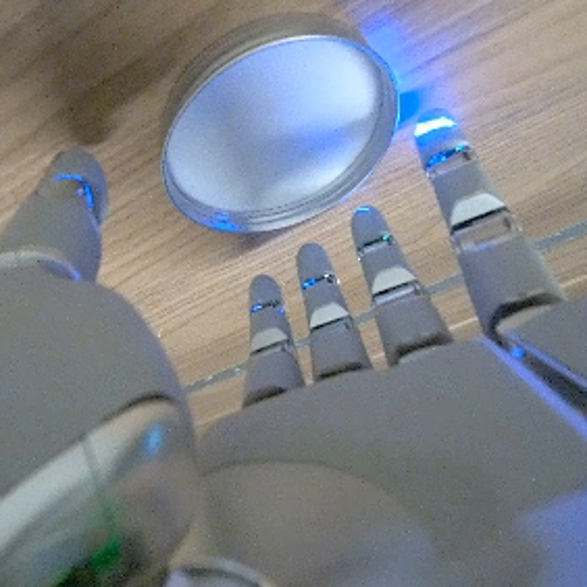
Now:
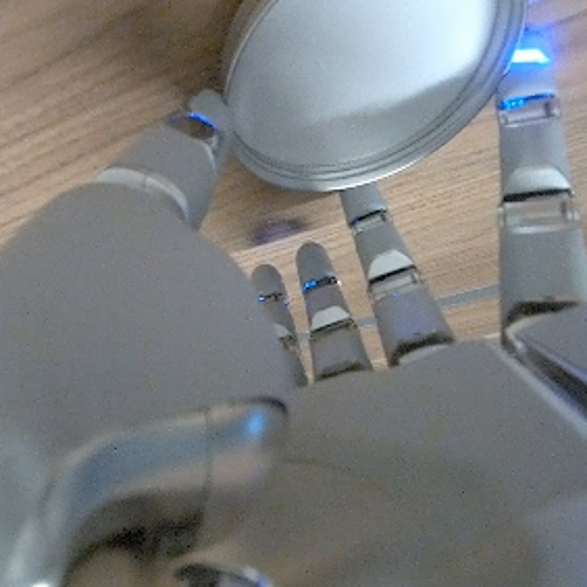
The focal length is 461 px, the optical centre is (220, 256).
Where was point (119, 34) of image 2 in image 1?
[54, 129]
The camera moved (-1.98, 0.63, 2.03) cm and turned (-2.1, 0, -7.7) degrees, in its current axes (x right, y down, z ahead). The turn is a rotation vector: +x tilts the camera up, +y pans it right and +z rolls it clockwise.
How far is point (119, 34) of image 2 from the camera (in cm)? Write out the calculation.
Same point in image 1: (54, 129)
Lens distortion: small, but non-square pixels can throw off triangulation
Estimated depth ~ 12.6 cm
